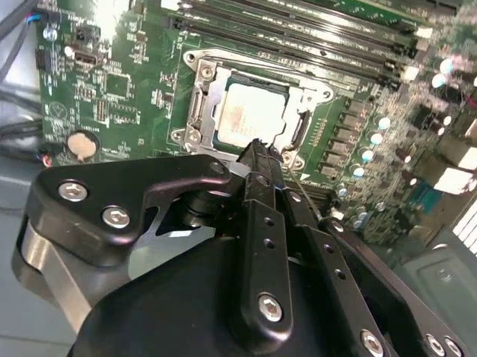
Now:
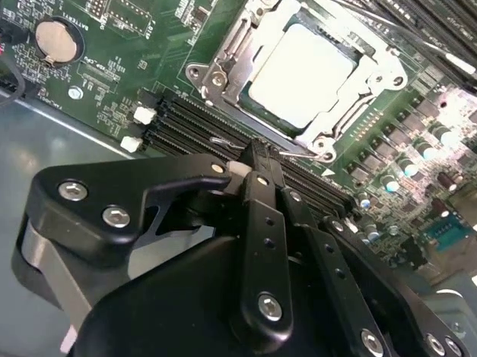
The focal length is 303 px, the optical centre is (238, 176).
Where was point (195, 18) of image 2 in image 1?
[165, 101]
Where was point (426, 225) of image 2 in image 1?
[407, 194]
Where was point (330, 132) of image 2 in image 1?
[291, 146]
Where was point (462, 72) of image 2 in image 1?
[371, 74]
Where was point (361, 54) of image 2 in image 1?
[288, 86]
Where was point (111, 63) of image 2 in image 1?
[120, 147]
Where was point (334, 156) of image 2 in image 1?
[303, 163]
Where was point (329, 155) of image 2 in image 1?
[299, 163]
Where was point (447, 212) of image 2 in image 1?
[415, 179]
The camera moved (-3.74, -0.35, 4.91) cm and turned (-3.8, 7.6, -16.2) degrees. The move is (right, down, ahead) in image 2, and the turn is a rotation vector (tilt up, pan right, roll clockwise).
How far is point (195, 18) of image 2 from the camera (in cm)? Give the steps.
In image 1: (165, 101)
Lens distortion: small
Corrected for the turn = (165, 101) rotated by (3.8, -7.6, 16.2) degrees = (148, 52)
Parallax in x = 148 - 195 = -47 px
Pixels from centre = 148 - 238 = -90 px
Depth = (focal length * move right - pixels from centre * move ahead) / parallax = (303 * (-3.74) - (-90) * 4.91) / (-47) = (-1133.22 - (-441.9)) / (-47) = -691.32 / (-47) = 14.7 cm
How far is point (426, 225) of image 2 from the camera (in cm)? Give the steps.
In image 1: (407, 194)
Lens distortion: small
Corrected for the turn = (407, 194) rotated by (3.8, -7.6, 16.2) degrees = (349, 212)
Parallax in x = 349 - 426 = -77 px
Pixels from centre = 349 - 238 = 111 px
Depth = (focal length * move right - pixels from centre * move ahead) / parallax = (303 * (-3.74) - 111 * 4.91) / (-77) = (-1133.22 - 545.01) / (-77) = -1678.23 / (-77) = 21.8 cm
